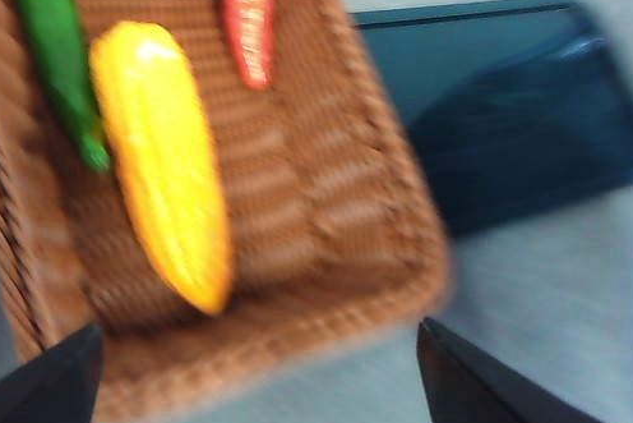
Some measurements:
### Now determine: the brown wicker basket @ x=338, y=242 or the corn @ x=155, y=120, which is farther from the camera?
brown wicker basket

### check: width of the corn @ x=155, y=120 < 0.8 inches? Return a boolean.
false

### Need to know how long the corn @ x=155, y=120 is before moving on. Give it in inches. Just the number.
5.6

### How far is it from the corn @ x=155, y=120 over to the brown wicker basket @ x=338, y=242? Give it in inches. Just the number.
4.8

